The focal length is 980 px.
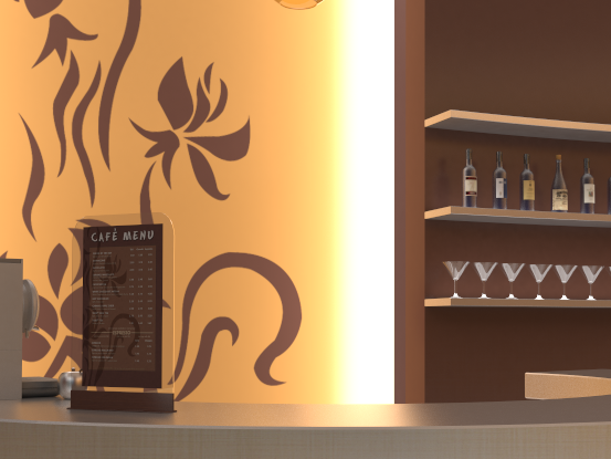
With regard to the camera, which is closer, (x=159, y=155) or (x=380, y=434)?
(x=380, y=434)

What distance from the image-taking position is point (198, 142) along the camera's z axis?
5.00 metres

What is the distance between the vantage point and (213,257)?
196 inches

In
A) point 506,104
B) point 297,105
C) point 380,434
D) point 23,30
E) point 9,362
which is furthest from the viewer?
point 297,105

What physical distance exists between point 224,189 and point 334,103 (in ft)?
2.73

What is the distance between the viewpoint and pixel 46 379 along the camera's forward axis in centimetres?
250

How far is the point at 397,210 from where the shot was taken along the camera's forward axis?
6.25 m

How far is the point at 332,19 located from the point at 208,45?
0.77 m

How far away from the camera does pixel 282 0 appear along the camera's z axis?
3.90 m

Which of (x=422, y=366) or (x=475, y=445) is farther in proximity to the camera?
(x=422, y=366)

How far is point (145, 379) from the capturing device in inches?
80.7

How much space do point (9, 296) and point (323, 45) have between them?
3.33 meters

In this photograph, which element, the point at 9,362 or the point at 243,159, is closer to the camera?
the point at 9,362

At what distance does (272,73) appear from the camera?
17.2 ft

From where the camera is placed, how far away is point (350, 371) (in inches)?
210

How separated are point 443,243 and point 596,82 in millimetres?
1239

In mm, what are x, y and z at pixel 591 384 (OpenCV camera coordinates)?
(1018, 549, 3407)

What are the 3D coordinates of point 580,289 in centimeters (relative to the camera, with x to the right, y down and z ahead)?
(142, 31, 497)

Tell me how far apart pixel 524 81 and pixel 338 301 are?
1513 millimetres

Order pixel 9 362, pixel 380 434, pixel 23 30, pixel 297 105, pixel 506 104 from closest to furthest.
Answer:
pixel 380 434 < pixel 9 362 < pixel 23 30 < pixel 506 104 < pixel 297 105

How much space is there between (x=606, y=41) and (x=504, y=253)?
1.28 metres

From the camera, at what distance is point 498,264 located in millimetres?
4716

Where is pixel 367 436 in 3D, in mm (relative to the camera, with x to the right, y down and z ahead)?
(109, 364, 1705)
